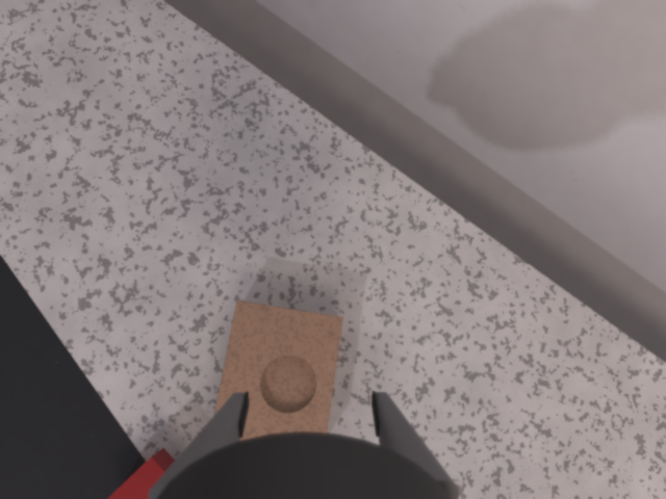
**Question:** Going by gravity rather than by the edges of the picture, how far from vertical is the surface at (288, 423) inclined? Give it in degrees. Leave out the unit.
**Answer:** 90

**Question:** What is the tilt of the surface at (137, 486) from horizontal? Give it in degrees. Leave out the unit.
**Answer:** 0

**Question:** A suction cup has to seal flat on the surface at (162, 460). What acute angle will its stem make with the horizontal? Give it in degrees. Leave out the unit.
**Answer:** 0

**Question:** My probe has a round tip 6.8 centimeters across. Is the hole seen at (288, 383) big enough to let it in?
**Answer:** Nope

